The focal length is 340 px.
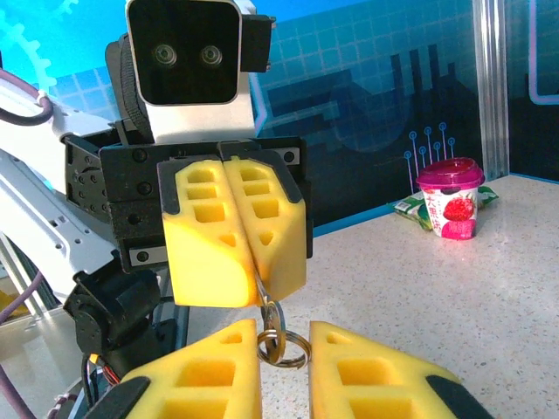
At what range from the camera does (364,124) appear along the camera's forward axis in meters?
0.719

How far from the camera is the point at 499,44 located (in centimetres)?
69.7

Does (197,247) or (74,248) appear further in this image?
(74,248)

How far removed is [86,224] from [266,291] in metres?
0.333

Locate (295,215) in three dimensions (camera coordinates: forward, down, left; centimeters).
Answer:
(11.9, 0.1, -0.5)

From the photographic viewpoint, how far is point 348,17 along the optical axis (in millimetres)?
653

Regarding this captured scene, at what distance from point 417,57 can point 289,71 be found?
0.272m

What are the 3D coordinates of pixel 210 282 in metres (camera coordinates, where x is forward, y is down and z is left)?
(0.105, 0.021, 0.021)

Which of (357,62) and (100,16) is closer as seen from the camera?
(100,16)

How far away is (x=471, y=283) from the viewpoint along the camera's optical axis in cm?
43.3

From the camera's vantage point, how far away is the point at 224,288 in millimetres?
103

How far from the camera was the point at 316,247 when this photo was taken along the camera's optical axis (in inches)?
25.31

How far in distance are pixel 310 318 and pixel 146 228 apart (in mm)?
331

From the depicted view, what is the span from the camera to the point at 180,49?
137 millimetres

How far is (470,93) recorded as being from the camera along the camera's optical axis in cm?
74.7

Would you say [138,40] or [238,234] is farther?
[138,40]

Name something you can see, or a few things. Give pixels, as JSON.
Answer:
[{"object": "key", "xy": [268, 316]}]

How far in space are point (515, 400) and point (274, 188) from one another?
29.7 cm
